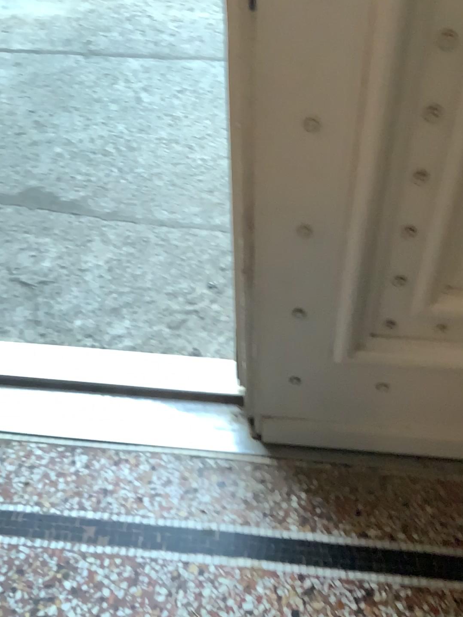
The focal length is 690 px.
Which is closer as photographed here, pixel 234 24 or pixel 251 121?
pixel 234 24

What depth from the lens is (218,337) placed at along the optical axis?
1.77 m

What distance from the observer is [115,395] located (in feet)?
5.38

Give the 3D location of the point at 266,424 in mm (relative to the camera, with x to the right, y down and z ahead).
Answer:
(78, 254, 1506)

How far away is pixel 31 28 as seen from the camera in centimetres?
318

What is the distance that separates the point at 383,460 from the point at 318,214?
0.64 meters

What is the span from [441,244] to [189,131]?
1.57m

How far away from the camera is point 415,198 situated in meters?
1.05

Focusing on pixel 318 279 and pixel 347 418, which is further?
pixel 347 418

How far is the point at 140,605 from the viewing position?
130 cm

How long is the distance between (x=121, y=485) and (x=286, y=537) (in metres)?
0.37

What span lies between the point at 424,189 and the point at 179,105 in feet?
5.83

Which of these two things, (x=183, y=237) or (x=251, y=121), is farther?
(x=183, y=237)

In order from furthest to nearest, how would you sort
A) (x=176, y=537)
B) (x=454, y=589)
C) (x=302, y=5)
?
(x=176, y=537)
(x=454, y=589)
(x=302, y=5)

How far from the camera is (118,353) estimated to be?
173cm

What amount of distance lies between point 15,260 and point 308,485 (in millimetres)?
1104

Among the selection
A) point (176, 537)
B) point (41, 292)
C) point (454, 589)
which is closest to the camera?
point (454, 589)

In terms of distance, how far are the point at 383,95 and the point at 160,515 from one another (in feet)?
3.08

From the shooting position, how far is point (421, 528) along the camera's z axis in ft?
4.54

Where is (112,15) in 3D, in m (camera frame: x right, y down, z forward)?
(-0.56, -1.38, 3.26)

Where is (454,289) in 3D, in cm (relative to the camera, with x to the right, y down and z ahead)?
(38, -3, 117)

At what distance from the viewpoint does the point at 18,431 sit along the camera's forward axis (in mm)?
1582

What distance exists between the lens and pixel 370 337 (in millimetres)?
1253
